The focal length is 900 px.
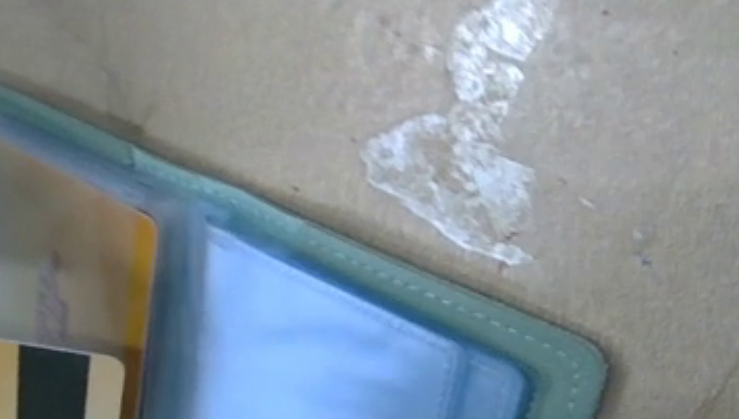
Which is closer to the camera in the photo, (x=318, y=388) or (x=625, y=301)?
(x=625, y=301)

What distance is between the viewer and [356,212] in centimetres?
16.1

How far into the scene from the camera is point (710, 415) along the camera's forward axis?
13.1 centimetres

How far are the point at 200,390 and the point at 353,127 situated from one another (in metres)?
0.07

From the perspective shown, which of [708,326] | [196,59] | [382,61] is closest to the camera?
[708,326]

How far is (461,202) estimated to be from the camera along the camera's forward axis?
0.485 ft

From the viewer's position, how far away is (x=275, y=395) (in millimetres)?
170

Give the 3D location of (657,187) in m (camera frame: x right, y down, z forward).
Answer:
(0.040, -0.003, 0.130)

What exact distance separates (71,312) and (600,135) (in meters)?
0.12

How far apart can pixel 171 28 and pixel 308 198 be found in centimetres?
4.4

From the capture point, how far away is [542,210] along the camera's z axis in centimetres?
14.0

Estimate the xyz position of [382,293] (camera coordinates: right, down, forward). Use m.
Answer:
(0.002, 0.015, 0.154)

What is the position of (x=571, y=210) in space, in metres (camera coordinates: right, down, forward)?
(0.030, 0.000, 0.138)

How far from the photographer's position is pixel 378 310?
152mm

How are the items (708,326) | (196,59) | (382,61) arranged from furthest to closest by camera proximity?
(196,59)
(382,61)
(708,326)

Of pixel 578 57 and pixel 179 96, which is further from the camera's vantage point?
pixel 179 96

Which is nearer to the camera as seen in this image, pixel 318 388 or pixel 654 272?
pixel 654 272

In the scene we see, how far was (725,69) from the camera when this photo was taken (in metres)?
0.12

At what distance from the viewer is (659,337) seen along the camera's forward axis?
13.4 centimetres

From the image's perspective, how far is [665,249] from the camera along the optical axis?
131 mm

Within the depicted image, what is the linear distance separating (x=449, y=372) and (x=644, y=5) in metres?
0.06

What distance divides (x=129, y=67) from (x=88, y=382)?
0.07m
